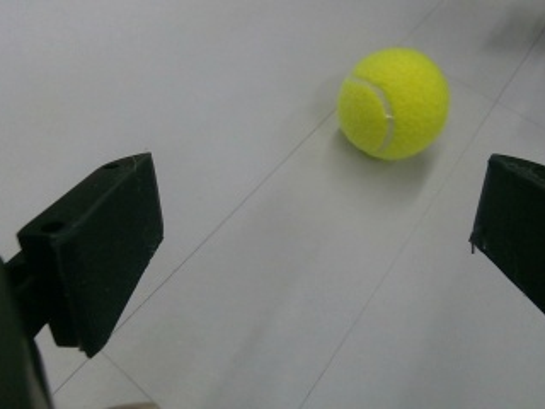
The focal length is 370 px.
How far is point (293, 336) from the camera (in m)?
0.185
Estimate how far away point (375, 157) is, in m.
0.251
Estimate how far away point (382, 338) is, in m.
0.190
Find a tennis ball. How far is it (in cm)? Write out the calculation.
Location: (394, 101)
Edge pixels: (393, 48), (393, 159)
Span in pixels = 159 − 48 = 111 px
Actual span ≈ 6.3 cm
Depth = focal length × actual span ÷ span in pixels = 370 × 6.3 ÷ 111 = 21.0 cm
